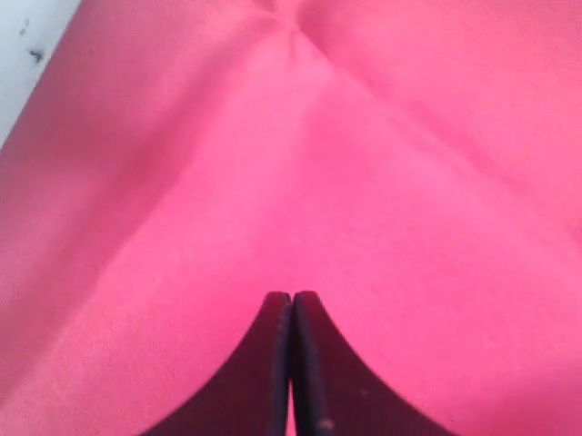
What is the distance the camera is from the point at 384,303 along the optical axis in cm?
17.9

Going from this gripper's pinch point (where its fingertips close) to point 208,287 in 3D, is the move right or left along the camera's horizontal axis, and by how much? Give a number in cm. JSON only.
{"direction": "left", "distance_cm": 3.6}

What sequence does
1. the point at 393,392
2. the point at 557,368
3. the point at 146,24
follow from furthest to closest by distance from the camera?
the point at 146,24
the point at 557,368
the point at 393,392

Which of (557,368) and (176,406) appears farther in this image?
(176,406)

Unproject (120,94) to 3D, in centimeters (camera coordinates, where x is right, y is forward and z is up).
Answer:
(-7.2, 19.2, 4.5)

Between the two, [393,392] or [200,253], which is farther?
[200,253]

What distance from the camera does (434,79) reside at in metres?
0.170

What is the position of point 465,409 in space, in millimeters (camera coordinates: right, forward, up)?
(68, 176, -81)

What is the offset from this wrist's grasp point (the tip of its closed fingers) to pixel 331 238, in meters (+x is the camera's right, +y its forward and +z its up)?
(0.016, 0.061, 0.018)

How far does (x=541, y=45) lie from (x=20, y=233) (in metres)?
0.229

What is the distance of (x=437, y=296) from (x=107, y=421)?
0.512 ft

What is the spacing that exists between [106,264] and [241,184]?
7.1 cm

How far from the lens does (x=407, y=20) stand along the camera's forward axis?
0.170m

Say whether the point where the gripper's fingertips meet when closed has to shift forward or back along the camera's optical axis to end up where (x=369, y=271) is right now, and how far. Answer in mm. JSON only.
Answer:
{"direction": "forward", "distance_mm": 59}

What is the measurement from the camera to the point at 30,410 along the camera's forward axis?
0.212m

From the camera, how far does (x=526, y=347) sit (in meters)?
0.170

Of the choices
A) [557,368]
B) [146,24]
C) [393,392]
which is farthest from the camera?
[146,24]

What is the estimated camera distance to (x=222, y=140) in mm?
187

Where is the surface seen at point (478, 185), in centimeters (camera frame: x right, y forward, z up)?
(7.1, 16.9, 0.6)

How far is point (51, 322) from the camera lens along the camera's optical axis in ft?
0.679

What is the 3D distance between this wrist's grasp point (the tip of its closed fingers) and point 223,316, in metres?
0.078

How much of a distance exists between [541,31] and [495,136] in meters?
0.040

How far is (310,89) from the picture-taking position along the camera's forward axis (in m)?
0.178

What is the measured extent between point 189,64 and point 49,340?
141mm

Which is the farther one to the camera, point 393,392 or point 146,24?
point 146,24

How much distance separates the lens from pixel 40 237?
0.672 feet

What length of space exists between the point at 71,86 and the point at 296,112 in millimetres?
100
